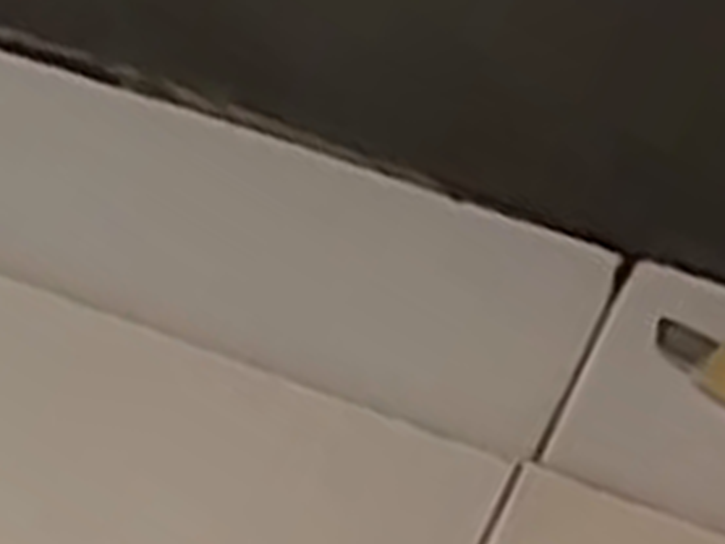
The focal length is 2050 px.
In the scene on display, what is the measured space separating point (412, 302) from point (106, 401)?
0.09m

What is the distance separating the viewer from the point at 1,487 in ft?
1.86

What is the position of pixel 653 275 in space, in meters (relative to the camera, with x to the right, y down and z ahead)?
(0.082, 0.001, 0.578)

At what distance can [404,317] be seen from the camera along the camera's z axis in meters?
0.58

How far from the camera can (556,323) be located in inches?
22.76

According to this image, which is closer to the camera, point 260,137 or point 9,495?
point 9,495

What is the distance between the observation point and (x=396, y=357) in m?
0.57

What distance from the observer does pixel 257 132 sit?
62.9 centimetres

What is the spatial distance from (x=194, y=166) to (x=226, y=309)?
0.06 m

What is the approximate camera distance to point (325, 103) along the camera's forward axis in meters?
0.60

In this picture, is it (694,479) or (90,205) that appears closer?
(694,479)

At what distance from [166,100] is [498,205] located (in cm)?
11.2

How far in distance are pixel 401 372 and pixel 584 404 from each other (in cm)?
5.1

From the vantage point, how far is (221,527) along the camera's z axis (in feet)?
1.81

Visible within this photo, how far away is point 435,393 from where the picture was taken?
564mm

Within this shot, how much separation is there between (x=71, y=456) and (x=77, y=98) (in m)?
0.13

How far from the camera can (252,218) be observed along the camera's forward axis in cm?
60.6

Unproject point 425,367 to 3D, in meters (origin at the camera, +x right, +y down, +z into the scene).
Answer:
(0.017, 0.026, 0.570)

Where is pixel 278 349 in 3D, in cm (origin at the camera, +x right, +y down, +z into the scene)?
(-2.3, 2.1, 57.4)

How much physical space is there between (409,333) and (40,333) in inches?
4.06

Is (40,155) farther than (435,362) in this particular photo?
Yes
